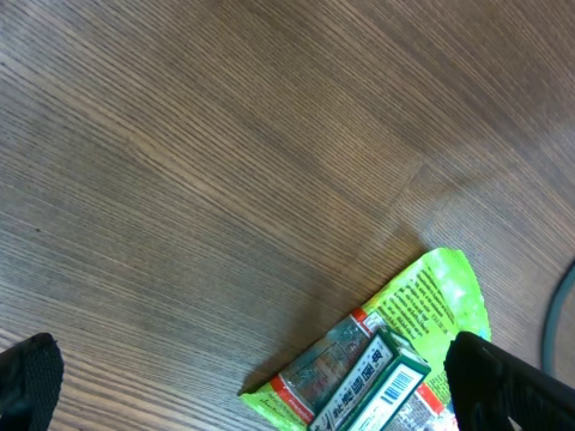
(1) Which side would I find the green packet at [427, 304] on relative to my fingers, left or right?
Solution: Right
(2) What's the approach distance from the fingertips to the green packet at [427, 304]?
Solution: Around 145 mm
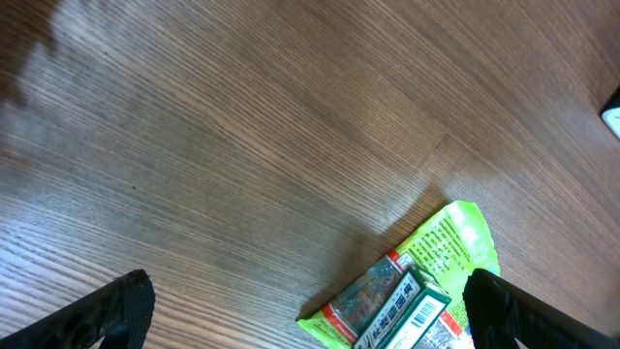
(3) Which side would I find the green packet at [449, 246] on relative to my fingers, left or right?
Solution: Right
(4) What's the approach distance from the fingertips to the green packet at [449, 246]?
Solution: Around 145 mm
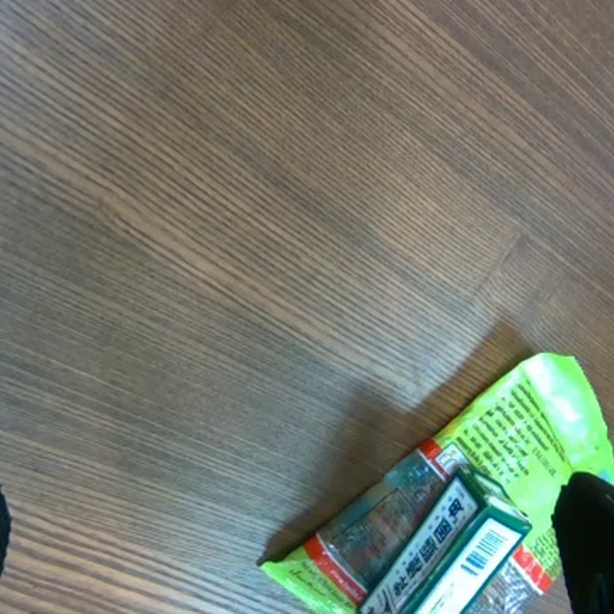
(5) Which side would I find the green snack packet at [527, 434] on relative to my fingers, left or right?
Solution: Right
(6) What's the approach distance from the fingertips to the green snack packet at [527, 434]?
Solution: Around 152 mm
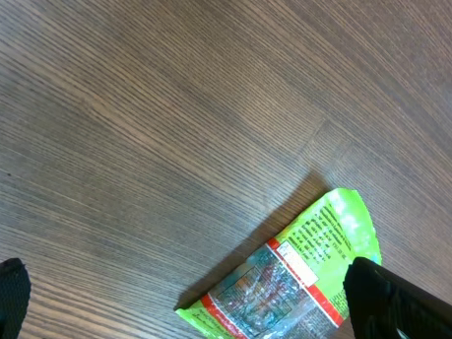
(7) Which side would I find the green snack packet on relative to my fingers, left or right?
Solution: Right
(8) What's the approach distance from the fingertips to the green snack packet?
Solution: Around 123 mm
